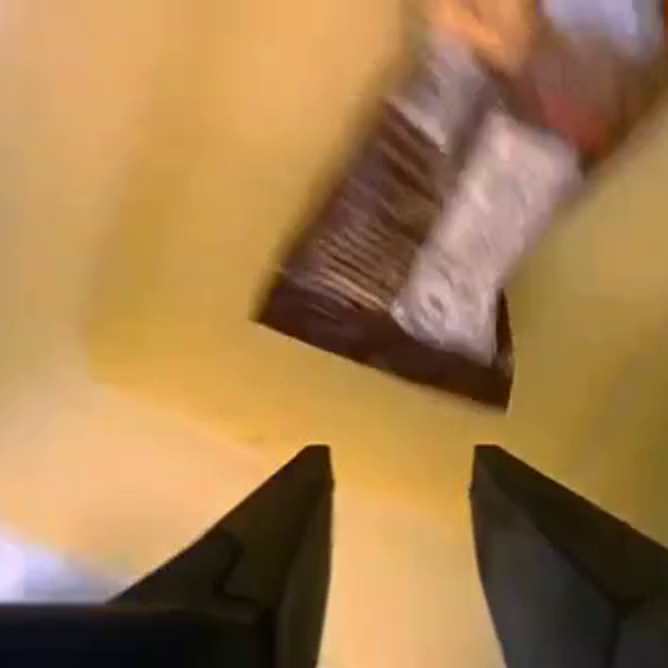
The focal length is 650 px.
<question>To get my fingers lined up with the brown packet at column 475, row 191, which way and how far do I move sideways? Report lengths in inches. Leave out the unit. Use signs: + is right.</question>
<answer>0.9</answer>
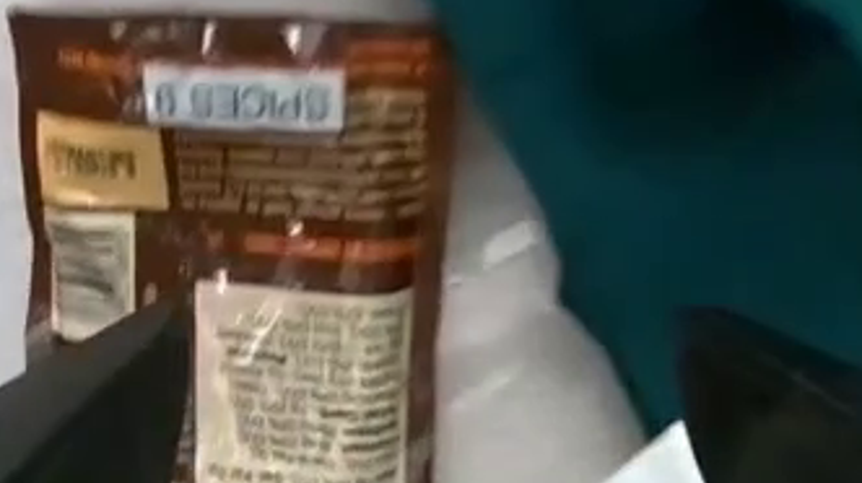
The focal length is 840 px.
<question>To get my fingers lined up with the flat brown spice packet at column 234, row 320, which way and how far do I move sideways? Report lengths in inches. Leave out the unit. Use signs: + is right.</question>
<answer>-1.3</answer>
